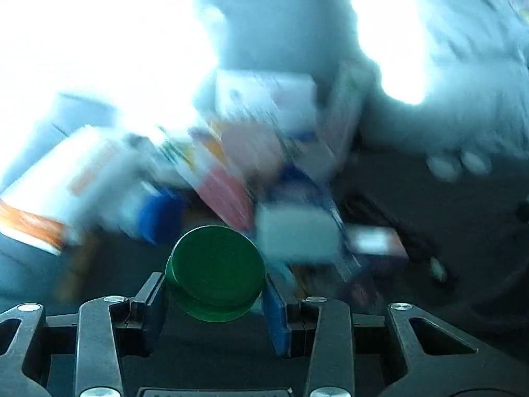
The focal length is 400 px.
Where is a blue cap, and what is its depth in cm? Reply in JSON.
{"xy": [160, 216], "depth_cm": 26.7}
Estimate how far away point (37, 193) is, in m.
0.272
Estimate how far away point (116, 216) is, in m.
0.271
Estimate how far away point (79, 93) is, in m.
0.475
